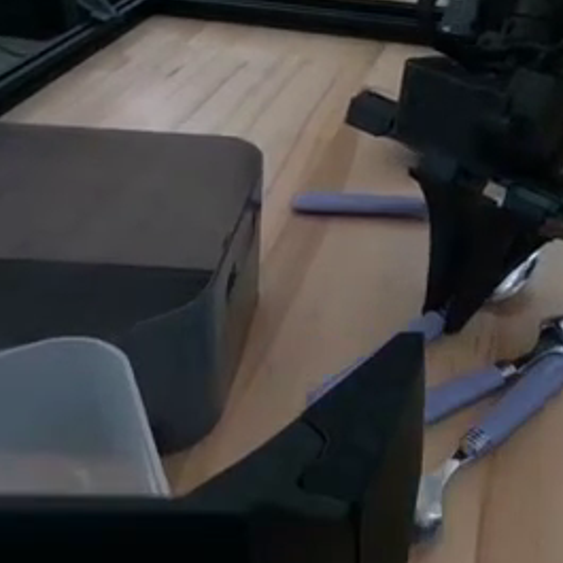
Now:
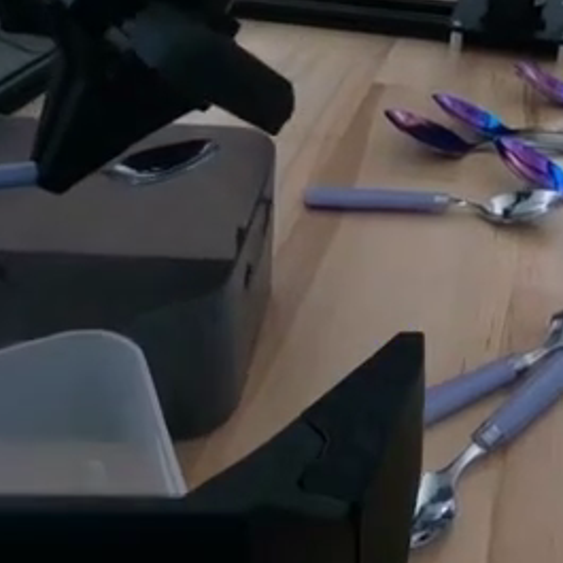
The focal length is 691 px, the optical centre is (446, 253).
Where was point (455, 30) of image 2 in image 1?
[445, 36]
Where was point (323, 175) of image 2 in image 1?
[312, 179]
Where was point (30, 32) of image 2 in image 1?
[18, 36]
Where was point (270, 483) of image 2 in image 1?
on the gripper
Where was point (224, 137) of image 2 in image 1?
[207, 144]
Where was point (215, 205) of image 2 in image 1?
[202, 210]
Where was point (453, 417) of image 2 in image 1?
[443, 421]
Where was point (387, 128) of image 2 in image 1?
hidden
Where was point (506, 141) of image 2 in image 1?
hidden
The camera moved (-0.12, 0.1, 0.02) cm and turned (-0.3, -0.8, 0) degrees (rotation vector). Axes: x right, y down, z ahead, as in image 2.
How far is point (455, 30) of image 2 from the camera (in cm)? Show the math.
In image 1: (445, 36)
Lens distortion: small
Corrected for the turn = (445, 36) rotated by (0.3, 0.8, 0) degrees = (455, 32)
Shift in y = 32 − 30 = 2 px, too small to triangulate
Estimated depth ≈ 67.2 cm
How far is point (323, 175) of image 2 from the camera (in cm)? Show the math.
In image 1: (312, 179)
Lens distortion: small
Corrected for the turn = (312, 179) rotated by (0.3, 0.8, 0) degrees = (322, 176)
Shift in x = 322 − 323 = -1 px, too small to triangulate
Estimated depth ≈ 47.7 cm
